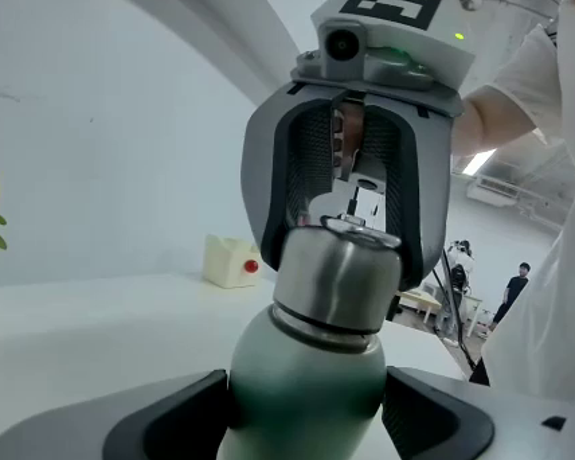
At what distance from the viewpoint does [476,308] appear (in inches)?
120.49

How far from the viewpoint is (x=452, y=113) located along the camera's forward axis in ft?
0.301

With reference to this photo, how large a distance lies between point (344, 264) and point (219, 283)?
440 millimetres

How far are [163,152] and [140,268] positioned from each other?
296mm

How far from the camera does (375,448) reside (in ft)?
0.302

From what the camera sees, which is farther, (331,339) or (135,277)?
(135,277)

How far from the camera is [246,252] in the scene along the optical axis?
0.490 m

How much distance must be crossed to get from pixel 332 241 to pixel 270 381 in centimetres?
6.4

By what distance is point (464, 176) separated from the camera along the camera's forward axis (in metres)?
4.115

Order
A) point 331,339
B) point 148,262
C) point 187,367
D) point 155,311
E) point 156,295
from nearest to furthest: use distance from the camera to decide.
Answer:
point 331,339 < point 187,367 < point 155,311 < point 156,295 < point 148,262

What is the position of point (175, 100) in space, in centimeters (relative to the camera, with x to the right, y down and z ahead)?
(-29.0, -34.3, 46.6)

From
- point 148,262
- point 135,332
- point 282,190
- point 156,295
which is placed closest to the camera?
point 282,190

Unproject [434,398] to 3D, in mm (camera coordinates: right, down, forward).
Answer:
(56, 62, 48)

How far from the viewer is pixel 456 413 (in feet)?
0.119

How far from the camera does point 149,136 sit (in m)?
0.434

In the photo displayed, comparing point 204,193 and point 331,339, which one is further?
point 204,193

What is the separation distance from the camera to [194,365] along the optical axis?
0.165 m

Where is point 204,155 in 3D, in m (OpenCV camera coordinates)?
(-0.247, -0.228, 0.592)

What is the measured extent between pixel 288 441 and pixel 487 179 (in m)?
5.774

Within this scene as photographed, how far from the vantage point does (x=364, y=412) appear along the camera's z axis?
6.7cm

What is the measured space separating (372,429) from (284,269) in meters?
0.171

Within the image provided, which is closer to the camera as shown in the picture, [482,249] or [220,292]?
[220,292]
